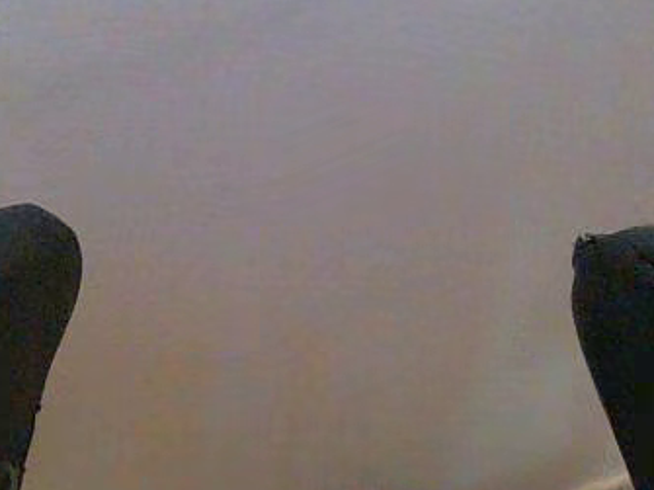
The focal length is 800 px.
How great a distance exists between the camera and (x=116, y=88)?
262 mm

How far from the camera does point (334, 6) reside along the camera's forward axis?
0.272m

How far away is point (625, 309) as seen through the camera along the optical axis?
0.091 meters

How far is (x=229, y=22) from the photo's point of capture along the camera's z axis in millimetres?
260

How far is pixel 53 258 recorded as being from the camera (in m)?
0.092

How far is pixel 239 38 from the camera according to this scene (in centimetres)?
26.7

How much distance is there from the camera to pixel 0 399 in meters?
0.076

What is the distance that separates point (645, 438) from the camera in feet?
0.297

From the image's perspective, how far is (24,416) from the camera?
8.4 centimetres
